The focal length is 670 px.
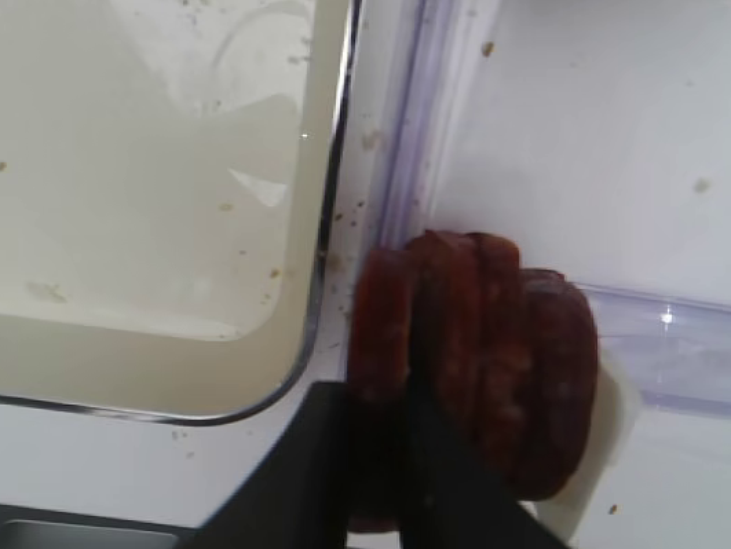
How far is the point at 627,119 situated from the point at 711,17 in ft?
0.095

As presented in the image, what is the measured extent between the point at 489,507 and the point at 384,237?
0.349ft

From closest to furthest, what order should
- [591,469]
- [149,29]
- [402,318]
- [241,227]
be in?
[402,318], [591,469], [149,29], [241,227]

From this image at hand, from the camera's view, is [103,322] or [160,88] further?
[103,322]

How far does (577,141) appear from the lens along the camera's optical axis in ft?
0.553

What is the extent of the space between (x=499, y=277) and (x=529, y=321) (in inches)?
0.42

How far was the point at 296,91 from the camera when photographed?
0.532 feet

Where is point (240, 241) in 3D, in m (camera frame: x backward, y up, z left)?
(-0.178, 0.009, 0.033)

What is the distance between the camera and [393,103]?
165 mm

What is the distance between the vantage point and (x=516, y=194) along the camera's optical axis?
0.174 meters

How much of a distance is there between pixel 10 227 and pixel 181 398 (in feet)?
0.206

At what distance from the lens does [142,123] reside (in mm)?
165

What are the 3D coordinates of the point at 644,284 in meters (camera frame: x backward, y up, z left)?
(-0.185, -0.003, -0.077)

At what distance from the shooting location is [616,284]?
7.28 inches

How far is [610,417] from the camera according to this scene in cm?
13.1

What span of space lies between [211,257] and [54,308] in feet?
0.152

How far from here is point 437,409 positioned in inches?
4.17

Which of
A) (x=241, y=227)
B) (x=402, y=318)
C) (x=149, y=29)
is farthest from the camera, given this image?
(x=241, y=227)

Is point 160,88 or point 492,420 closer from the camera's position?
point 492,420

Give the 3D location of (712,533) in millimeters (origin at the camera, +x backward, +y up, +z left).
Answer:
(-223, -85, -114)

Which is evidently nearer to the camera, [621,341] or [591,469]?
[591,469]

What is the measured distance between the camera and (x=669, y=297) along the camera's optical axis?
0.612ft

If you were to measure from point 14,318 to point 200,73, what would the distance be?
0.284 feet
